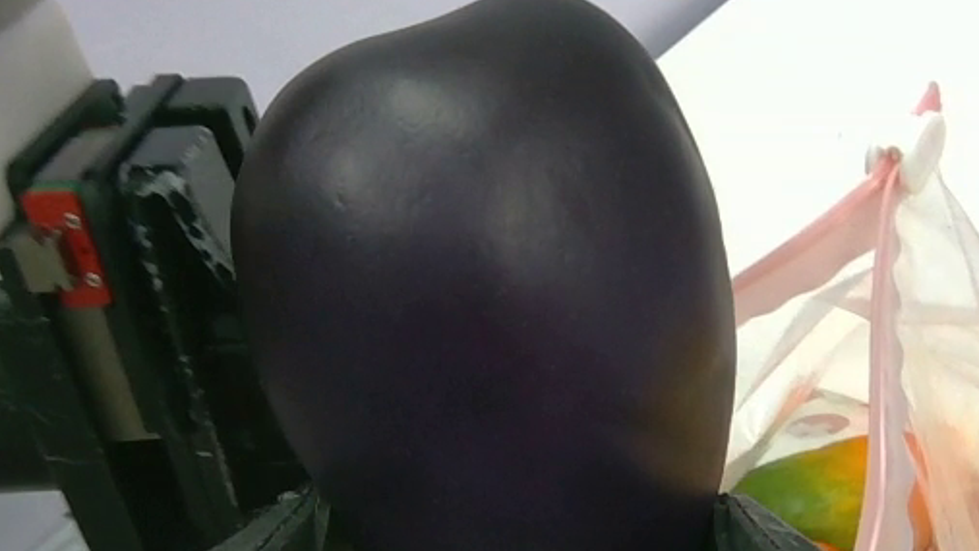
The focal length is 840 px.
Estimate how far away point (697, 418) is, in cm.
12.0
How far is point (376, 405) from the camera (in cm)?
10.7
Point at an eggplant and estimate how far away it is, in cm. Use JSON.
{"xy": [484, 283], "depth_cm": 9.8}
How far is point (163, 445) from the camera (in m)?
0.165
